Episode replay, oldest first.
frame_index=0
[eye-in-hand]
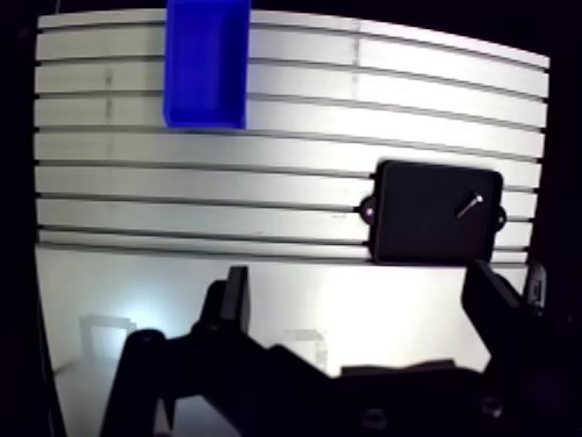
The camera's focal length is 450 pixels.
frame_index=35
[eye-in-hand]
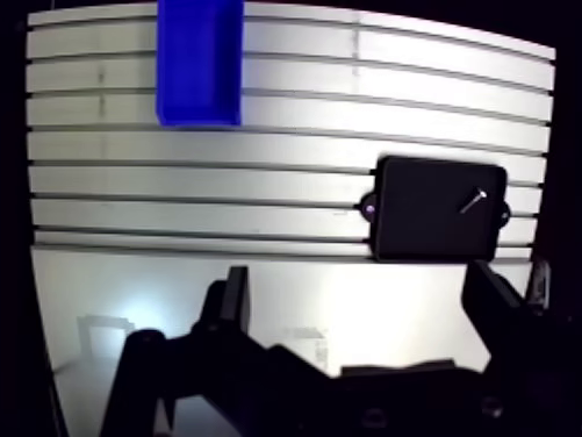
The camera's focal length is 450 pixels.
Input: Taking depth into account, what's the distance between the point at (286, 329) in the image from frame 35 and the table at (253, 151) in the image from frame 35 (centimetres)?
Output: The straight-line distance between the point at (286, 329) in the image from frame 35 and the table at (253, 151) in the image from frame 35 is 26.2 cm.
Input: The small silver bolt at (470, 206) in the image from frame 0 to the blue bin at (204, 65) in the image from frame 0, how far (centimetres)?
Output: The 3D distance between the small silver bolt at (470, 206) in the image from frame 0 and the blue bin at (204, 65) in the image from frame 0 comes to 43.8 cm.
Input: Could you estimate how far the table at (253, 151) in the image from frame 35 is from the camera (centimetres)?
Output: The table at (253, 151) in the image from frame 35 has a depth from the camera of 59.5 cm.
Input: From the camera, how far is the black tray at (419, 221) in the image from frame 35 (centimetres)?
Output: From where the picture was taken, the black tray at (419, 221) in the image from frame 35 is about 62.8 cm away.
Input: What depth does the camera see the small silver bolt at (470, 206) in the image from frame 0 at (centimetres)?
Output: The photo places the small silver bolt at (470, 206) in the image from frame 0 at a depth of 64.0 cm.
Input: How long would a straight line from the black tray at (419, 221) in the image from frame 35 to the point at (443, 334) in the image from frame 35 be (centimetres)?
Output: The real-world distance between the black tray at (419, 221) in the image from frame 35 and the point at (443, 334) in the image from frame 35 is approximately 20.1 cm.
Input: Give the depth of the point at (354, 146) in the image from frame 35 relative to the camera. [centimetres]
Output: The estimated depth of the point at (354, 146) in the image from frame 35 from the camera is 60.2 cm.
